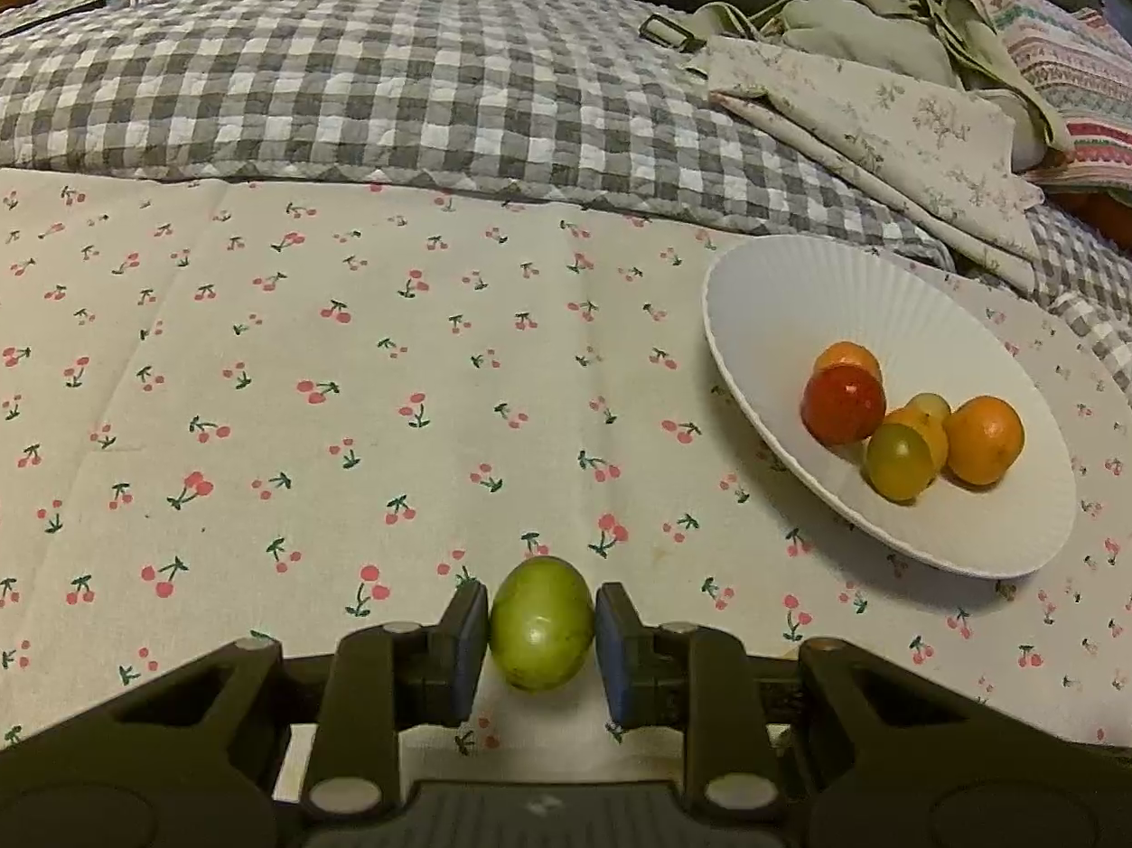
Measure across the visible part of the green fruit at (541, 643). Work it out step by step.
Actual size ≈ 3.2 cm
Edges: (541, 557), (541, 691)
Size in pixels = 691 − 557 = 134 px
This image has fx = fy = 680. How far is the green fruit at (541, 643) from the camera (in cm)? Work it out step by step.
Distance from the camera = focal length × actual size / size in pixels = 680 × 3.2 / 134 = 16.2 cm
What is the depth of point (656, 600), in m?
0.23
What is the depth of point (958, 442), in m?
0.27
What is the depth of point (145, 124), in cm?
32.1
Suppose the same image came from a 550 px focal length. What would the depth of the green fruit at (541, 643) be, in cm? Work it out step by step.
Distance from the camera = focal length × actual size / size in pixels = 550 × 3.2 / 134 = 13.1 cm
